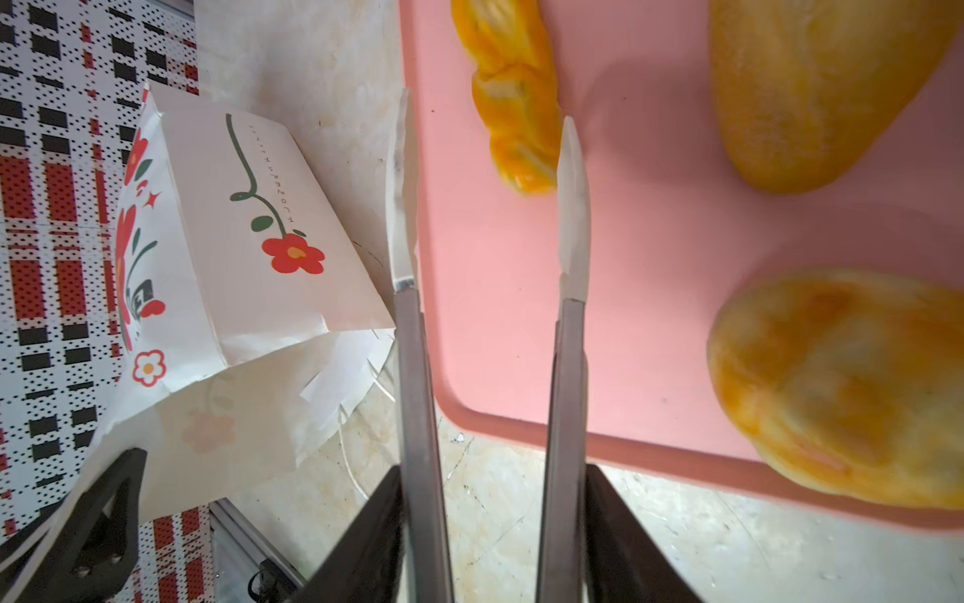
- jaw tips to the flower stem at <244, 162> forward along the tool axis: 22.4 centimetres.
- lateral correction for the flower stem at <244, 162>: Left.
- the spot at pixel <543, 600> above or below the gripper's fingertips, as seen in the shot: Below.
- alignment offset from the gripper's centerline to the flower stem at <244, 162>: Left: 19.0 centimetres and up: 5.5 centimetres.
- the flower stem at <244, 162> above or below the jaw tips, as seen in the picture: Above.
